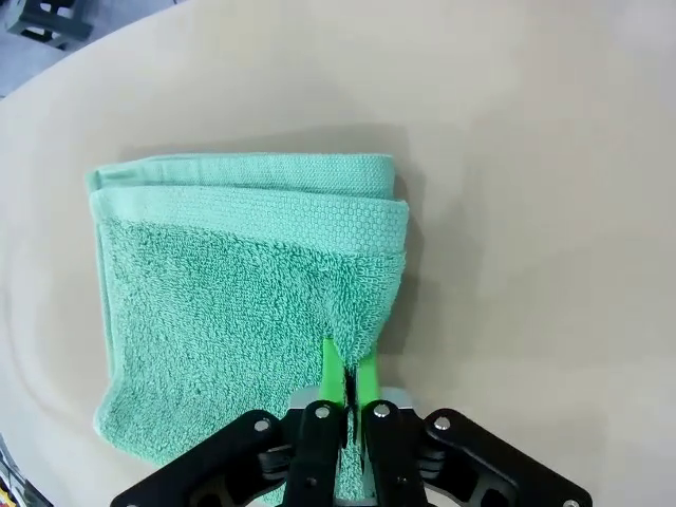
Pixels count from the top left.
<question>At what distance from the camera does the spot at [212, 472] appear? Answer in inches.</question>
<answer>3 in.</answer>
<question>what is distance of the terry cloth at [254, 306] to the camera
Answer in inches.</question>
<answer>6 in.</answer>
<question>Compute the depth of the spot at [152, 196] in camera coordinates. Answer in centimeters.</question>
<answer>16 cm.</answer>
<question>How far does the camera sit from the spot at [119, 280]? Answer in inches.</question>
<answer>7 in.</answer>
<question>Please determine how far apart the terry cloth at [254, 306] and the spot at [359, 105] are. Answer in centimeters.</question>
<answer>9 cm.</answer>
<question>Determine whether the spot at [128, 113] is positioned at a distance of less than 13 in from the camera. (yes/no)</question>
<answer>Yes.</answer>
